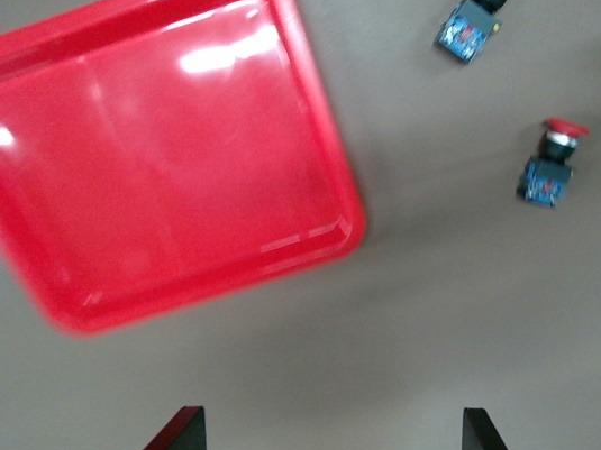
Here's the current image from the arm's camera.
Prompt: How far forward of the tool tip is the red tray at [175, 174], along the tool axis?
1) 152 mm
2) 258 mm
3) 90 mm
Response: 2)

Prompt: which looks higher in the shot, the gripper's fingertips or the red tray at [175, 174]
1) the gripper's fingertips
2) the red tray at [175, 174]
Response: 2)

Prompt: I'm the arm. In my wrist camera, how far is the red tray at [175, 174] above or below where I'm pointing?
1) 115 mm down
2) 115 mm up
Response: 2)

